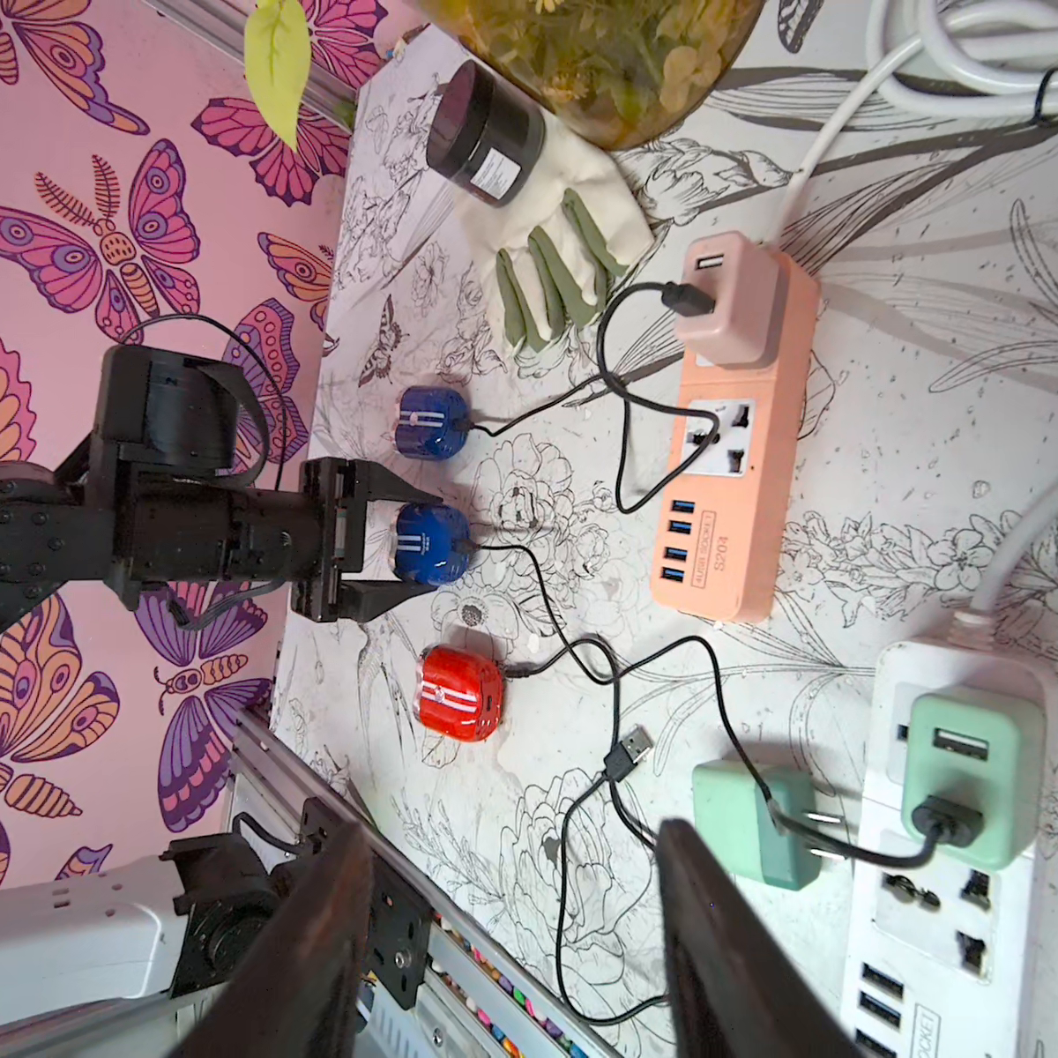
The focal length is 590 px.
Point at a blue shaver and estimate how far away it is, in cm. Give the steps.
Pixel: (431, 542)
Edge pixels: (395, 543), (474, 548)
Size in the image = √((474 − 395)² + (548 − 543)²) = 79 px
Physical size ≈ 6.1 cm
Distance from the camera = focal length × physical size / size in the image = 590 × 6.1 / 79 = 45.6 cm
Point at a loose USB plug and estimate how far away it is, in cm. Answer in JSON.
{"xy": [637, 743], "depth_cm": 32.5}
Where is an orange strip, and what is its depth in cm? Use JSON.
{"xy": [732, 475], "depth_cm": 27.3}
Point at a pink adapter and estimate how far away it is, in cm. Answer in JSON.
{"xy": [727, 303], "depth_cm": 23.3}
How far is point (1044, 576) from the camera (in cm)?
21.4
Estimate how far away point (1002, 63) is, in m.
0.232
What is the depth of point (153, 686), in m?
0.681
